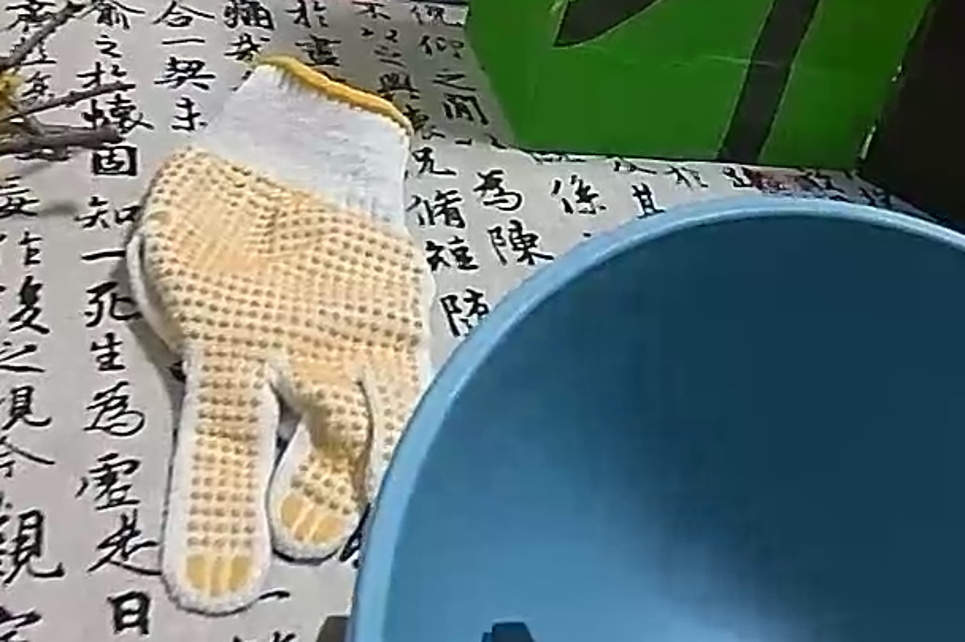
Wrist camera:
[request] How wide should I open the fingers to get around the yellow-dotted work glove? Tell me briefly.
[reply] Close to 84 mm.
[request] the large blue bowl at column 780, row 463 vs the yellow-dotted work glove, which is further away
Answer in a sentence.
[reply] The yellow-dotted work glove sits farther back.
